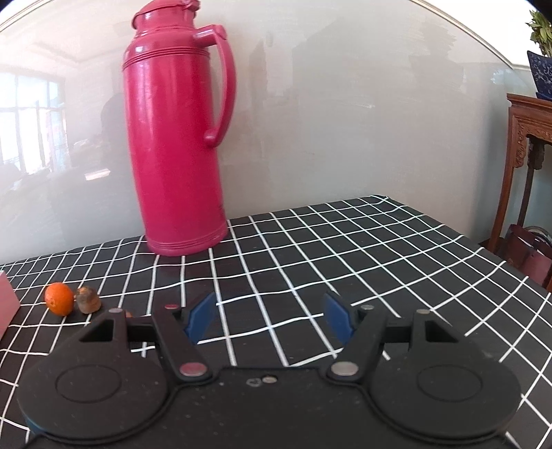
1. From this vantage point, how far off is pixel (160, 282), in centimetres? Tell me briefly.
Along the camera's viewing axis, pixel (160, 282) is 28.6 centimetres out.
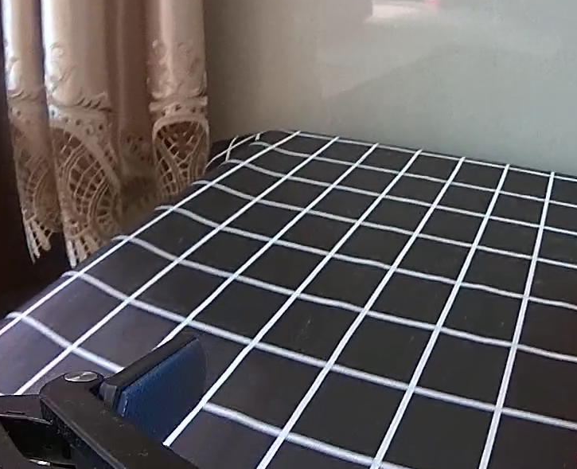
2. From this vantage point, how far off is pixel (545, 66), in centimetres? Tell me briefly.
Along the camera's viewing axis, pixel (545, 66) is 47.5 centimetres out.
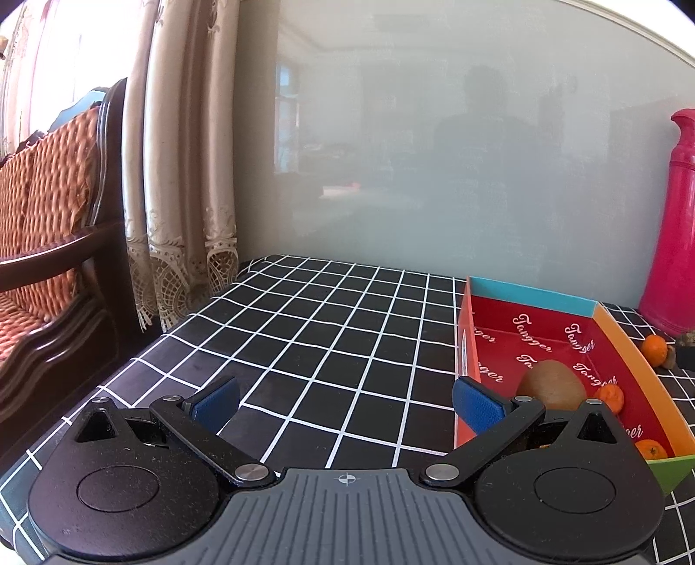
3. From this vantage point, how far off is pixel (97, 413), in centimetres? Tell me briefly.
Along the camera's viewing axis, pixel (97, 413) is 7.0 centimetres out.
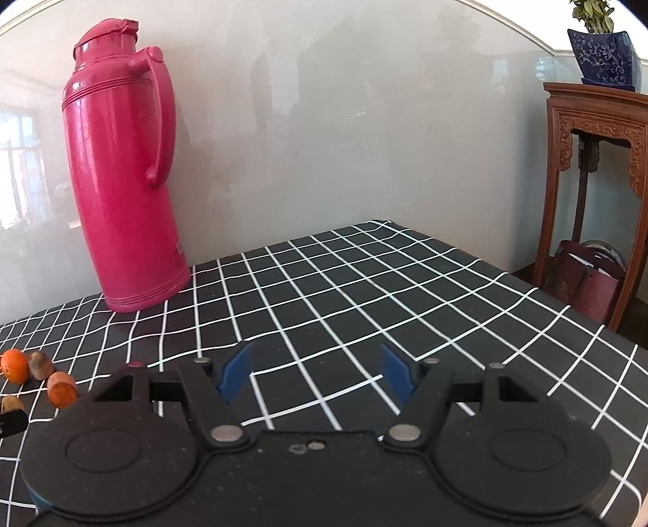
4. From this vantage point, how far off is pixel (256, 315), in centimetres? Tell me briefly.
Along the camera's viewing axis, pixel (256, 315) is 29.8 centimetres out.
